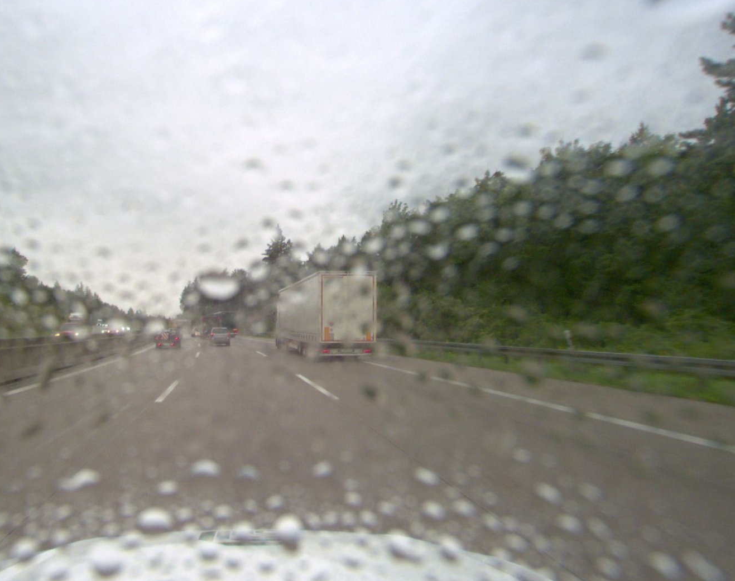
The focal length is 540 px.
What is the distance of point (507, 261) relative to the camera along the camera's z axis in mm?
49038

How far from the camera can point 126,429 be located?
24.6 feet

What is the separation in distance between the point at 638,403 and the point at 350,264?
13.6m

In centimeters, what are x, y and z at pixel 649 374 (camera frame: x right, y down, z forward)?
(730, 233, 1690)

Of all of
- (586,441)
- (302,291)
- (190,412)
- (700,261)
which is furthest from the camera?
(700,261)

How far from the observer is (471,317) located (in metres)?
38.0

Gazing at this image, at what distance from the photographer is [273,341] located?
22.8m

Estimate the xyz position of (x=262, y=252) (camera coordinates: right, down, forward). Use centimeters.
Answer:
(-460, -160, 2274)

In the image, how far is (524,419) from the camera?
9374 millimetres

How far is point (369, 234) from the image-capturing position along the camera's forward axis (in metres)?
23.6

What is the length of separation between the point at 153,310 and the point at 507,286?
29.1 m

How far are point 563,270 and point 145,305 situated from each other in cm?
2826

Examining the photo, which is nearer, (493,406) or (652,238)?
(493,406)

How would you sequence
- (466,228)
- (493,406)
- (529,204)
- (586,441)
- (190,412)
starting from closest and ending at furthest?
1. (586,441)
2. (190,412)
3. (493,406)
4. (529,204)
5. (466,228)

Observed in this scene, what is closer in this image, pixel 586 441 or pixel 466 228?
pixel 586 441

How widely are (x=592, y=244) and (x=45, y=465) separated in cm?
3751

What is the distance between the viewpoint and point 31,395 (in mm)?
11168

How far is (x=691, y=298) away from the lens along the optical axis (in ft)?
99.8

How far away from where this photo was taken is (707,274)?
30.8 m

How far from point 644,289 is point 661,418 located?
24.9 m

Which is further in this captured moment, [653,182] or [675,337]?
[653,182]

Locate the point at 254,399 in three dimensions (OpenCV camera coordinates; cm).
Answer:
(-249, 233, 1136)

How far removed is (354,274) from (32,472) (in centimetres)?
1885
